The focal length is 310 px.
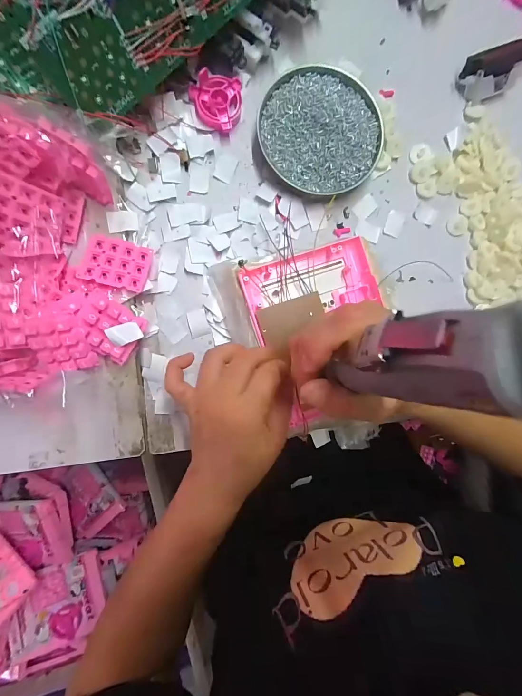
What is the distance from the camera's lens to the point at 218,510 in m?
0.25

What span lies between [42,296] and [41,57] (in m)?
0.18

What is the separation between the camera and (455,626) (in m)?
0.19

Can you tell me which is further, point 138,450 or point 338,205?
point 338,205

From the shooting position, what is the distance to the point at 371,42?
0.37 metres

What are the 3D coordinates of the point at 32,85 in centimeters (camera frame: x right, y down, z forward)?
(-20.1, -23.1, 27.5)

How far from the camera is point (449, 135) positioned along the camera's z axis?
0.38m

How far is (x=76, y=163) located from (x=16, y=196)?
5.8 centimetres

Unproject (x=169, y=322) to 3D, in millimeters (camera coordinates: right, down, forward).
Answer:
(-99, -28, 340)

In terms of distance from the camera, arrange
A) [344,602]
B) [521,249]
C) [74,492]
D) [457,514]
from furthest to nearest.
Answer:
[74,492]
[521,249]
[457,514]
[344,602]

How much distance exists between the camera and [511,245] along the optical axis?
0.37 metres

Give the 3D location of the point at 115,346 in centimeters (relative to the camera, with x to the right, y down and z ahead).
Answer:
(-13.8, -0.1, 29.9)

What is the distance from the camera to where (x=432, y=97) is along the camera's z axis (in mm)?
373

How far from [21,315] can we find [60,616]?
0.61 meters

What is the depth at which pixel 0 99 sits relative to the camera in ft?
0.81

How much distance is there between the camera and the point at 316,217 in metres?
0.36

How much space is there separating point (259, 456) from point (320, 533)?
102 millimetres

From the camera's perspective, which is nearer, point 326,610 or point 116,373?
point 326,610

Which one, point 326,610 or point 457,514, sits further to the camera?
point 457,514

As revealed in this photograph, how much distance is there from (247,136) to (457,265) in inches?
11.47

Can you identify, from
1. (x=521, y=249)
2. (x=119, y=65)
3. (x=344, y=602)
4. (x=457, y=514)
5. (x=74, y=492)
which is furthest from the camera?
(x=74, y=492)

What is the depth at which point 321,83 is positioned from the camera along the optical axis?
33.7 cm

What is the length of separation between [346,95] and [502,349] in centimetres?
37.7
